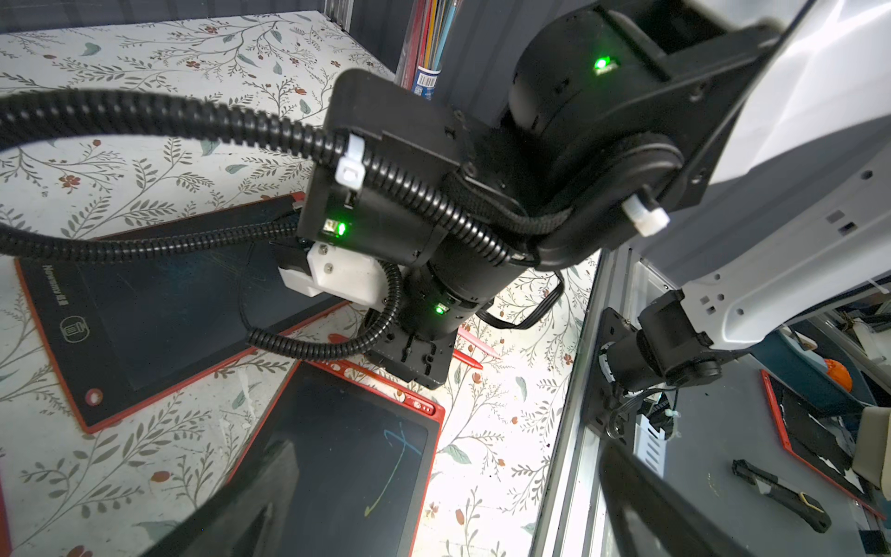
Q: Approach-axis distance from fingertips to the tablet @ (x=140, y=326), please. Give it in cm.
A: approx. 13.6 cm
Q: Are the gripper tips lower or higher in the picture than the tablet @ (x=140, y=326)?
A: lower
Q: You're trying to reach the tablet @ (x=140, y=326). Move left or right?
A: left
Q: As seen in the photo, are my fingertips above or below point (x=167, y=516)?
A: above
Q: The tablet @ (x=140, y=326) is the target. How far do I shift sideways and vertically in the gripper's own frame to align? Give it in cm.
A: left 23.4 cm / down 5.1 cm
